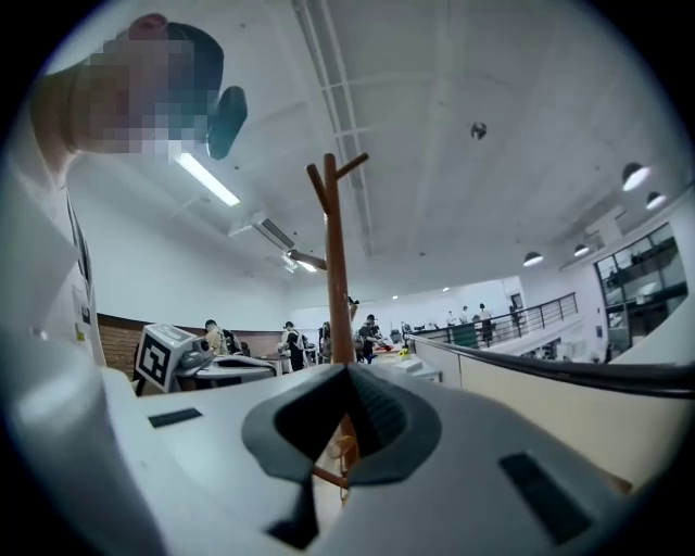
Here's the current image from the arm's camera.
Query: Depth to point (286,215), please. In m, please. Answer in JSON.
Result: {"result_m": 2.87}
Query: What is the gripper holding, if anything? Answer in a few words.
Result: Nothing that can be seen
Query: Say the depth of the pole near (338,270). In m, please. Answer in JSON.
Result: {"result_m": 0.27}
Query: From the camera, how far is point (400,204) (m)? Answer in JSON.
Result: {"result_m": 3.09}
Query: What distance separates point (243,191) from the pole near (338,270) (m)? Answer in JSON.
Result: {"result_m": 2.84}
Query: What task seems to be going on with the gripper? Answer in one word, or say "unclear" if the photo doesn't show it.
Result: Unclear
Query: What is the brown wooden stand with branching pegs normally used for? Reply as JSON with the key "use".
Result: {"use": "hanging coats, hats or bags"}
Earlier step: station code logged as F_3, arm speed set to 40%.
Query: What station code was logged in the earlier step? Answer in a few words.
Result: F_3
